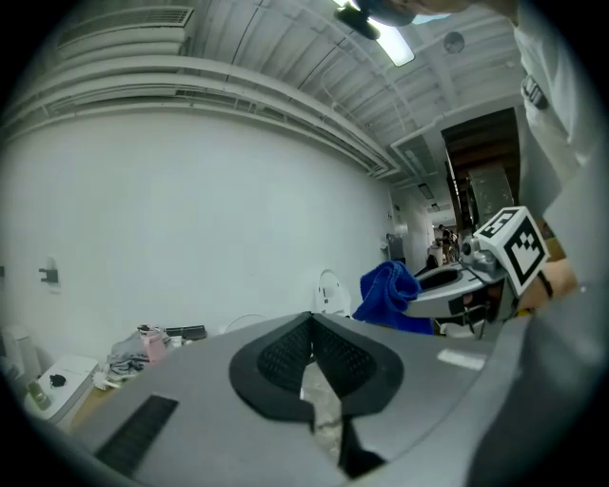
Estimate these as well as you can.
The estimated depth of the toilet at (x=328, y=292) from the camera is 1.4 metres.
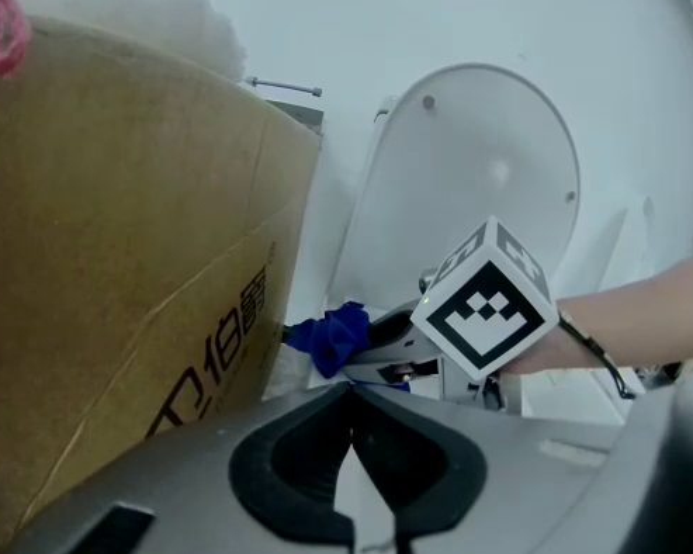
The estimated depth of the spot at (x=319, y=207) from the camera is 0.5 metres.
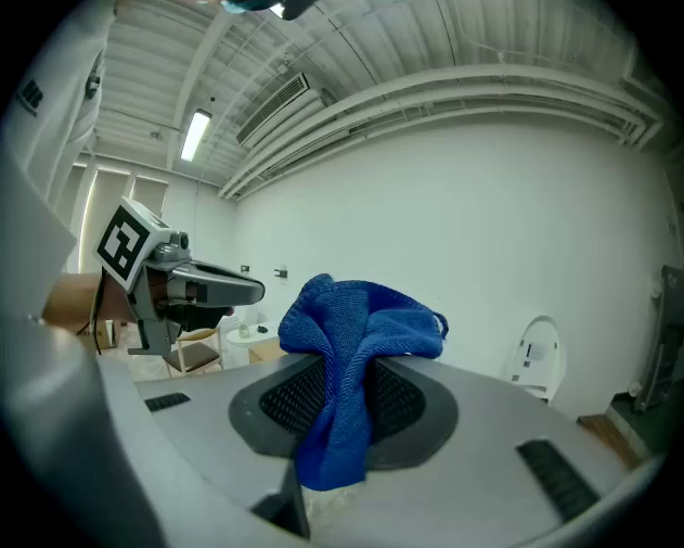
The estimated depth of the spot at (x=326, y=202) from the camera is 1.8 metres.
